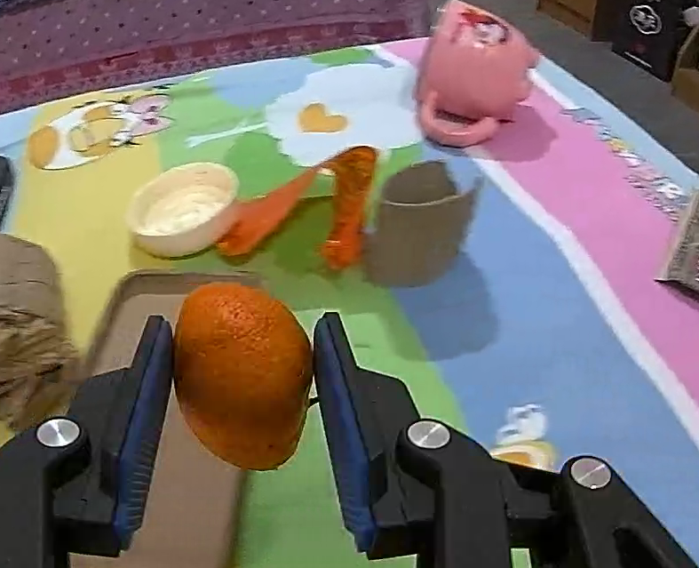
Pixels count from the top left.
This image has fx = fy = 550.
From where the picture was taken, the spot at <385, 111> is about 374 millimetres away.
From where the picture was taken, the spot at <37, 249> is about 229 millimetres away.
From where the picture was taken, the spot at <373, 21> is about 1024 millimetres away.
From where the picture was taken, the spot at <33, 80> is about 887 millimetres away.
From where the picture was taken, the spot at <529, 18> is about 1977 millimetres away.
From where the picture was taken, the spot at <201, 138> is about 342 millimetres away.
The direct distance between the spot at <373, 21> and the spot at <37, 249> works out to 967 millimetres.
Taking depth into account, the spot at <591, 7> and the spot at <201, 138> are 2003 millimetres apart.
